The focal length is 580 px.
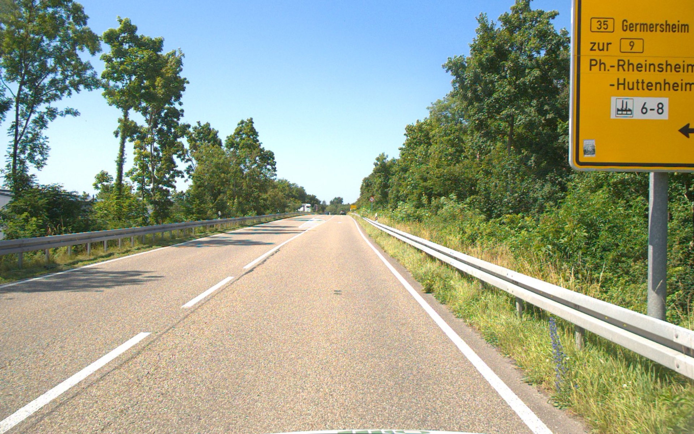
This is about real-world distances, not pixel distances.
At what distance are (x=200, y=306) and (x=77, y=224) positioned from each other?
54.1 ft

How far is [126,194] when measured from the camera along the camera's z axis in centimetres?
3986

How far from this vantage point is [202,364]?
5.85m

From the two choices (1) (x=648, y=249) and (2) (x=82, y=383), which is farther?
(1) (x=648, y=249)

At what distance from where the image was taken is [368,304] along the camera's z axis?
961cm

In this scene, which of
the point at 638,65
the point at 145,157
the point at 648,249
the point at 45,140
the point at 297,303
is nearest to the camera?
the point at 638,65

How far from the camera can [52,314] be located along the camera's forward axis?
28.0ft

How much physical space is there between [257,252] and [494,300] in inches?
527

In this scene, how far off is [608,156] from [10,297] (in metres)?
9.67

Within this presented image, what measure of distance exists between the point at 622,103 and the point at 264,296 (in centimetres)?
643

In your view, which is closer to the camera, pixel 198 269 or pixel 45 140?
pixel 198 269

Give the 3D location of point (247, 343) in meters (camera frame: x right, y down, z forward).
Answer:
(-1.24, 1.46, 6.86)

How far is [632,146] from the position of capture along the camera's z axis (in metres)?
7.26

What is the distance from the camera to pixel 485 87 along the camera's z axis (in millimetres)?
35328

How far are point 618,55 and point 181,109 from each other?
46.4m

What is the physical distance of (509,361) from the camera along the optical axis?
615cm

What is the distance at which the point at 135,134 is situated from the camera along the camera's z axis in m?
49.0

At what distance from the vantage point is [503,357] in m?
6.27

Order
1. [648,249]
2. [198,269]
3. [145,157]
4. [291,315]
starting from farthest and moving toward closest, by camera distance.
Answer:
[145,157] → [198,269] → [648,249] → [291,315]

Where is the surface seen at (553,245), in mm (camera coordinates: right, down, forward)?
(4994, 750, 14475)

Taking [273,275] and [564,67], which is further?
[273,275]

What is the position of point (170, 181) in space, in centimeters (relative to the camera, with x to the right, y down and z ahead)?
(-1258, -211, 4023)

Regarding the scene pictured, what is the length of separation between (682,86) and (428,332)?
4.32 meters
